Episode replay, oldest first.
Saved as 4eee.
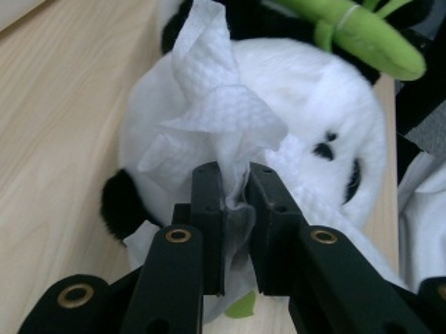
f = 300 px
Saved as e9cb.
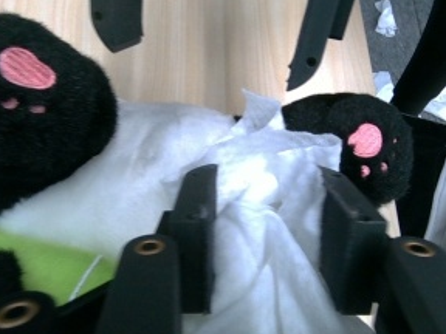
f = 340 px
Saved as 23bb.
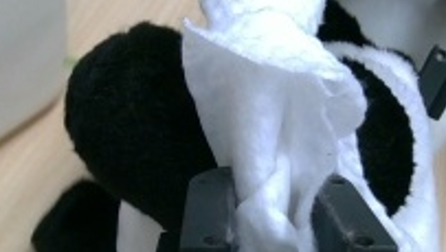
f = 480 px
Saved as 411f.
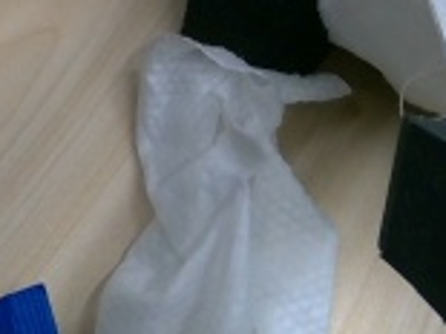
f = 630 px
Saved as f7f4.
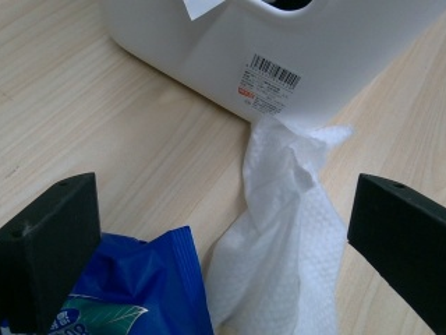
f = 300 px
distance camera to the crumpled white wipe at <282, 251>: 15.5 centimetres
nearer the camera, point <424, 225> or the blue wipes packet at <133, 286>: Point <424, 225>
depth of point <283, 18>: 13.0 centimetres
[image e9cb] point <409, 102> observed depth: 45.0 centimetres
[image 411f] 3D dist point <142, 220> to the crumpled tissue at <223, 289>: 3.6 centimetres
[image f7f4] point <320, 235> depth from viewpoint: 17.2 centimetres
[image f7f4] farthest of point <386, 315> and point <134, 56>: Point <134, 56>
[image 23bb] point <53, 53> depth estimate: 26.9 centimetres
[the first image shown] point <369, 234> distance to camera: 22.2 centimetres
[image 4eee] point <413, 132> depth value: 118.6 centimetres
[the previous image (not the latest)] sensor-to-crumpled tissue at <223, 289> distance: 17.8 centimetres
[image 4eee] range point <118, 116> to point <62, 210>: 7.7 centimetres
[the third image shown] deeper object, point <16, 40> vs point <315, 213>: Point <16, 40>
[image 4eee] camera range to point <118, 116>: 21.8 centimetres
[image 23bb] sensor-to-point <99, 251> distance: 21.2 centimetres
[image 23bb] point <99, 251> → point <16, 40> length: 11.1 centimetres
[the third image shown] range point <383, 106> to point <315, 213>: 6.9 centimetres
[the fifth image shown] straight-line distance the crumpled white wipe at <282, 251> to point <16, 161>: 15.3 centimetres
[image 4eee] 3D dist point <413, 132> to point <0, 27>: 131.5 centimetres
